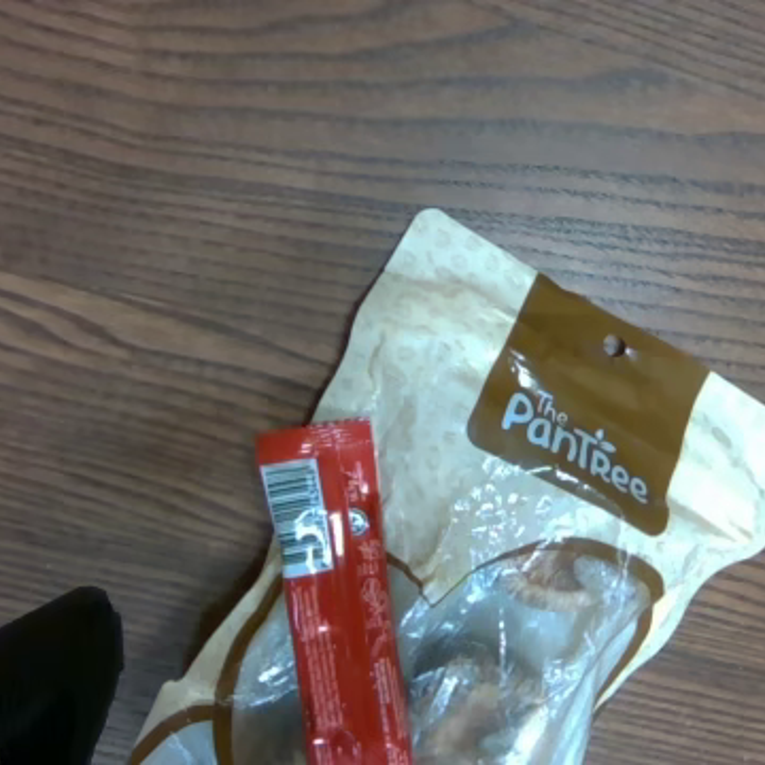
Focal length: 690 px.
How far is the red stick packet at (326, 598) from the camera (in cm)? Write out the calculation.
Real size ≈ 2.8 cm
Endpoints: (288, 603), (387, 591)
Size in pixels = √((387 - 288)² + (603 - 591)²) = 100 px
Depth = focal length · real size / size in pixels = 690 · 2.8 / 100 = 19.3 cm
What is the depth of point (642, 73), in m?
0.232
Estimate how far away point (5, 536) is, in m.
0.209
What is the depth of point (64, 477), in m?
0.211
